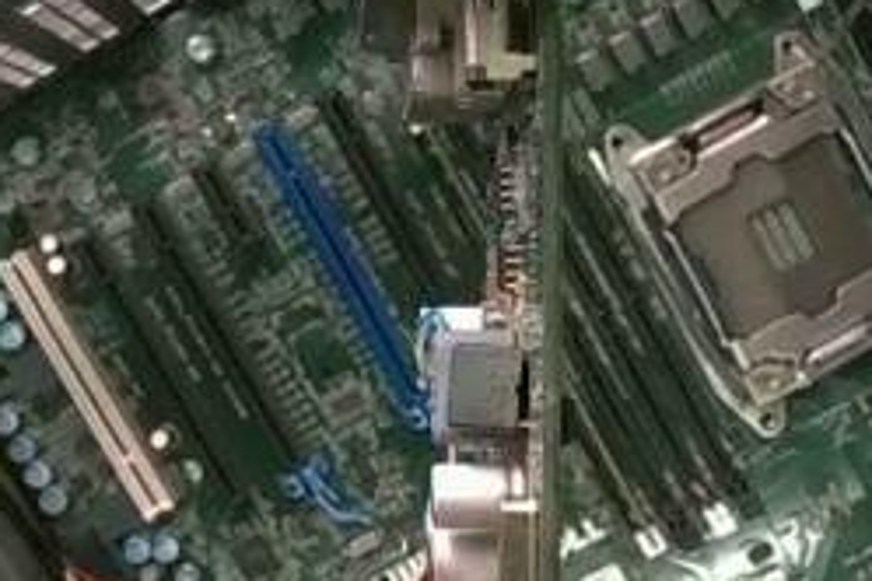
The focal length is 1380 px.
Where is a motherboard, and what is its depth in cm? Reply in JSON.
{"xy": [859, 449], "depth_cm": 41.1}
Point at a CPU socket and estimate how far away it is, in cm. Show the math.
Position in the image: (789, 267)
Endpoints: (714, 113), (850, 362)
Span in pixels = √((850 - 714)² + (362 - 113)²) = 284 px
Real span ≈ 8.3 cm
Distance from the camera = focal length · real span / span in pixels = 1380 · 8.3 / 284 = 40.3 cm
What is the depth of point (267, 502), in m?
0.412
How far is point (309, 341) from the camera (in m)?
0.406
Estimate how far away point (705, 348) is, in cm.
40.5
